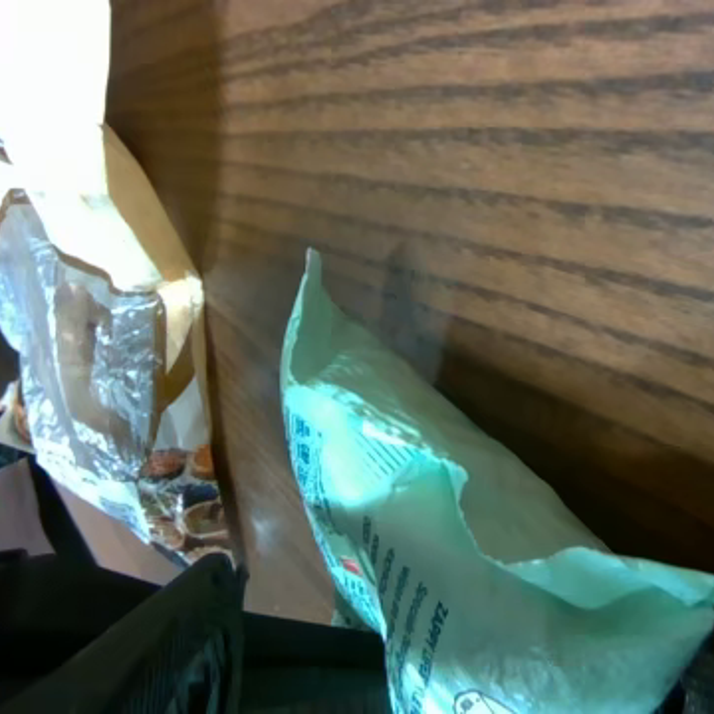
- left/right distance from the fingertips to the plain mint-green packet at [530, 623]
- Right: 0.9cm.
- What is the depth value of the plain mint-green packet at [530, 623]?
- 7.0cm.
